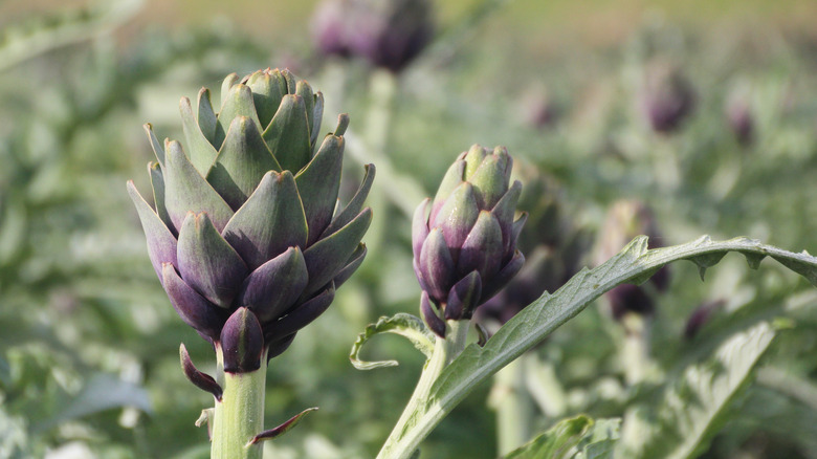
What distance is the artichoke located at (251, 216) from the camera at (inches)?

Looks like 19 in.

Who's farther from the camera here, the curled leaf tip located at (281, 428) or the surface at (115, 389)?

The surface at (115, 389) is further away.

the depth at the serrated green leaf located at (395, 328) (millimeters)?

515 mm, roughly.

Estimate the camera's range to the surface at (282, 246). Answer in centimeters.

Roughly 48 cm.

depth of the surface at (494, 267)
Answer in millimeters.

517 mm, roughly.

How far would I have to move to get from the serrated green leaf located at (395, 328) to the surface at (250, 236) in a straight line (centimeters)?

About 8 cm apart.

